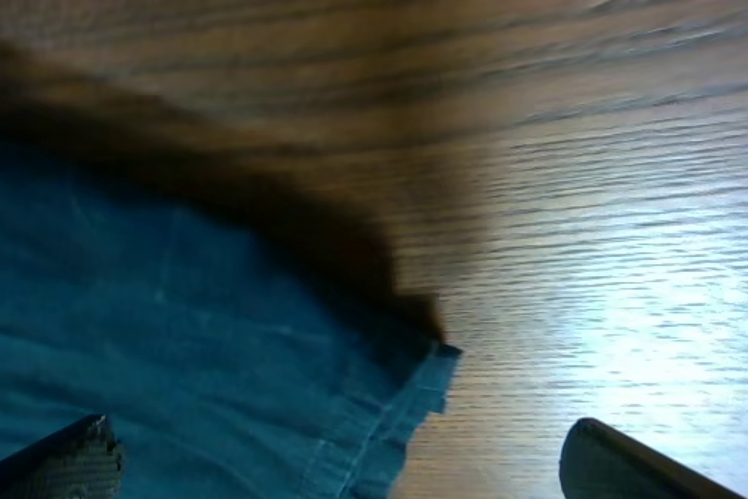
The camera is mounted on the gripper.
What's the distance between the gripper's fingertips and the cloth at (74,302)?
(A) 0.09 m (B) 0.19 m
(A)
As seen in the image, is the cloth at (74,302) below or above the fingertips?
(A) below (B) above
(B)
